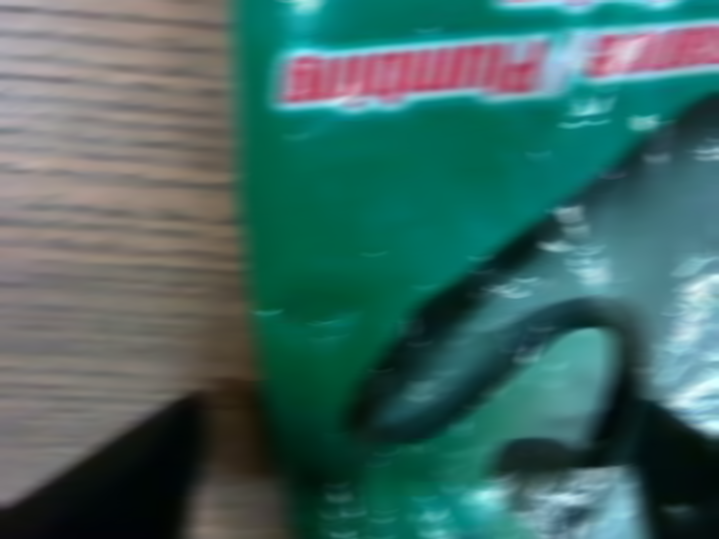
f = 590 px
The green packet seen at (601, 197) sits 48 mm from the gripper's fingertips.
